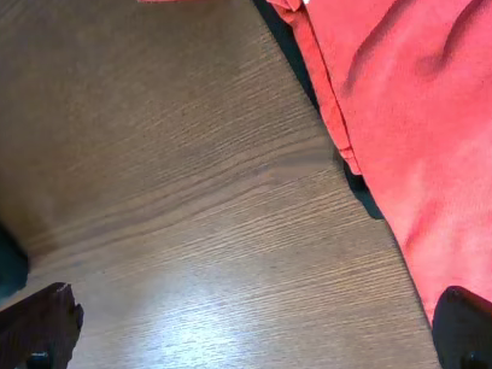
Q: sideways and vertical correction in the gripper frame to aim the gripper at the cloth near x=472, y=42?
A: right: 90 millimetres, up: 49 millimetres
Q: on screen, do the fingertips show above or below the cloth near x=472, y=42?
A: below
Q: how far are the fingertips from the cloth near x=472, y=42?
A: 141 millimetres
